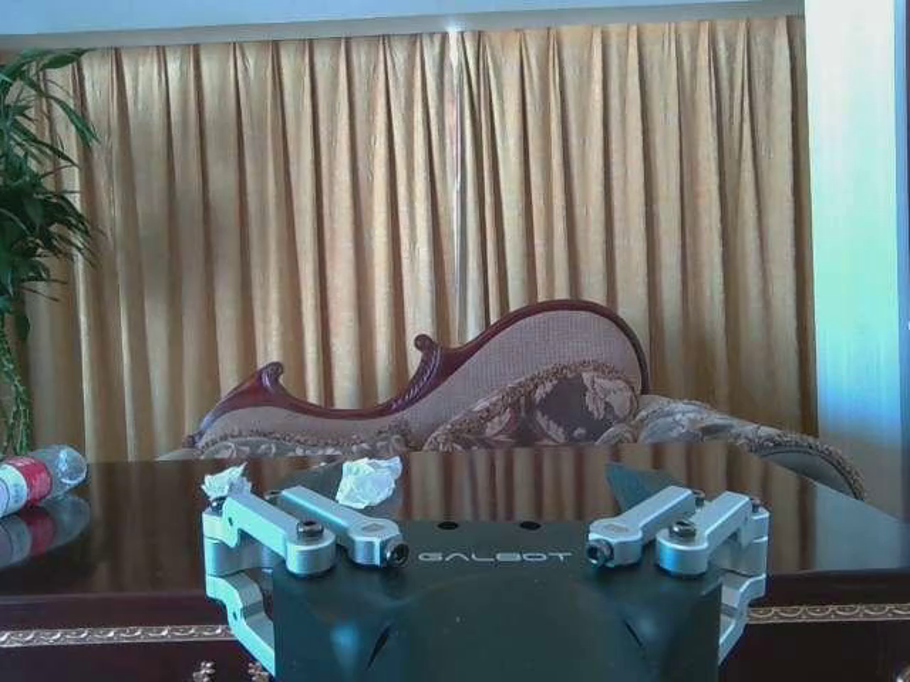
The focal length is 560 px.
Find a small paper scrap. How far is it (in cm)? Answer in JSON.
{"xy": [367, 479], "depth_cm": 64.1}
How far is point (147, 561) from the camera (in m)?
0.487
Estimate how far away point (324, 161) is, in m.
2.557
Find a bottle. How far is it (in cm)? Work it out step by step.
Position in the image: (39, 476)
Edge pixels: (31, 453), (46, 499)
Apparent size = √((46 - 31)² + (499 - 453)²) = 48 px
Real size ≈ 5.8 cm
Depth = focal length × real size / apparent size = 560 × 5.8 / 48 = 67.7 cm
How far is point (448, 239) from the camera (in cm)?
255.4
